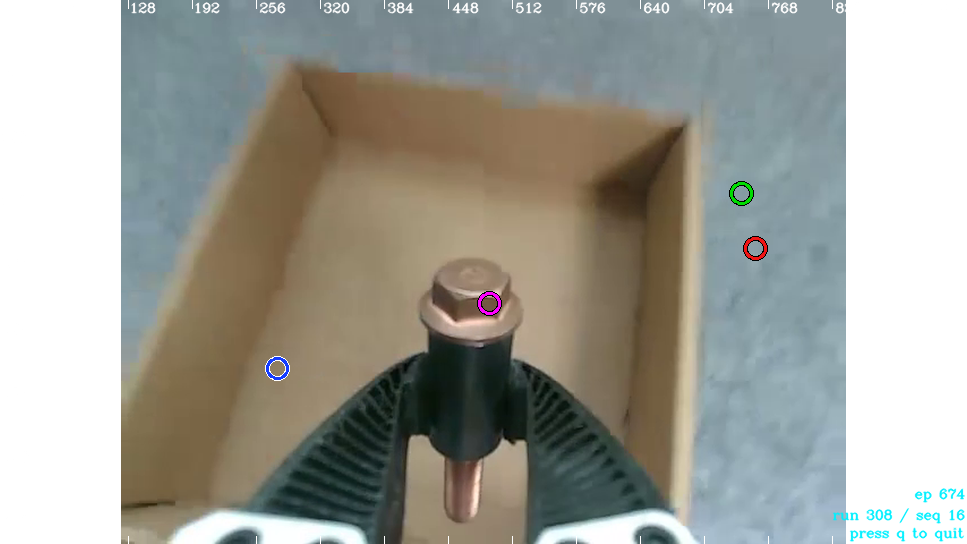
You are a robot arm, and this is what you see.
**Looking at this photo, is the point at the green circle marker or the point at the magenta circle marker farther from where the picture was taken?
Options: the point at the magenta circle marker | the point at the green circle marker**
the point at the green circle marker

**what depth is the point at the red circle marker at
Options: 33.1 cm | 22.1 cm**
22.1 cm

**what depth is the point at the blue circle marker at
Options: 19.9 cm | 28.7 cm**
19.9 cm

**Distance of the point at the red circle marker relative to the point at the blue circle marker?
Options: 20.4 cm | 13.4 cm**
20.4 cm

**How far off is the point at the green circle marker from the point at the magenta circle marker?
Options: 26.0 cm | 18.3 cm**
18.3 cm

